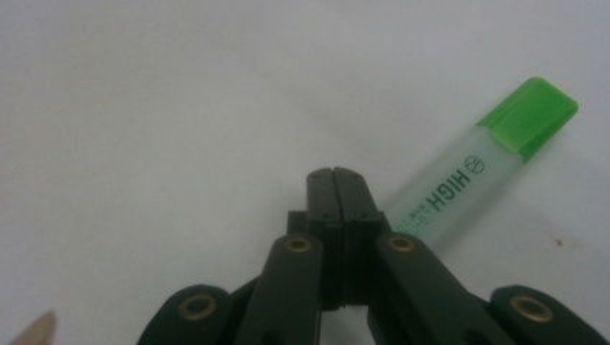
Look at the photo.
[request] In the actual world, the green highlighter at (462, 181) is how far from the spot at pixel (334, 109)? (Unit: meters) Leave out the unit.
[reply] 0.063
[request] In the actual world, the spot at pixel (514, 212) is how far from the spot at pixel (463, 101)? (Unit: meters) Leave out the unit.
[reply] 0.055
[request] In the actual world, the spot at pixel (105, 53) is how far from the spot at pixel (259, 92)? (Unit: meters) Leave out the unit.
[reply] 0.087
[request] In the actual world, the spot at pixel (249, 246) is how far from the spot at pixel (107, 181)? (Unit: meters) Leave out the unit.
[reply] 0.069
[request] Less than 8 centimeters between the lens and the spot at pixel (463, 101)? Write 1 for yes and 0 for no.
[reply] 0
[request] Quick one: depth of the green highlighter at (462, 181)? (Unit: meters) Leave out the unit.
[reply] 0.122
